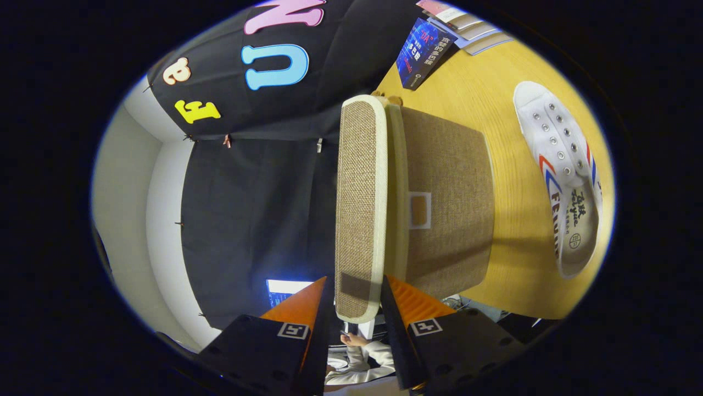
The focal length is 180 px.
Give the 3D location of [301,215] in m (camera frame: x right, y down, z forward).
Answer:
(-0.343, 0.077, 1.105)

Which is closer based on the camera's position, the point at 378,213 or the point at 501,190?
the point at 378,213

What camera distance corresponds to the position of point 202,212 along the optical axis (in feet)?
3.007

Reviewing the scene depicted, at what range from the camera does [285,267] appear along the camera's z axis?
1.030 meters

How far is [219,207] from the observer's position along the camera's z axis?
959 mm

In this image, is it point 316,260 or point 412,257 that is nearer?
point 412,257

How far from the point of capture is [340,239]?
0.471ft

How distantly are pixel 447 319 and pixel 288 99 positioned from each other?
1.071 metres

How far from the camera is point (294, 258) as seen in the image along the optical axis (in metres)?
1.056

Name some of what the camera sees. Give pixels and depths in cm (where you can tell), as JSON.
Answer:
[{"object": "table", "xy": [494, 93]}, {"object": "shoe", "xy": [565, 170]}, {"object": "storage box", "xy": [445, 220], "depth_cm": 17.7}]

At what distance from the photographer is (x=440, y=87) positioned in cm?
29.3

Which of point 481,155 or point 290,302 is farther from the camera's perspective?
point 481,155

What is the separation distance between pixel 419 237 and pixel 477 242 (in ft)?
0.348

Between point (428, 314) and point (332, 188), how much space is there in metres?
1.117

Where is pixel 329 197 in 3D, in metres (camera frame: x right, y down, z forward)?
(-0.172, -0.059, 1.151)

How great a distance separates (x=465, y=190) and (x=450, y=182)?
3.0 cm

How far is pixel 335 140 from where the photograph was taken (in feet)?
3.747

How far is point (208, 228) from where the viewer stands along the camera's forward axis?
91.2 cm
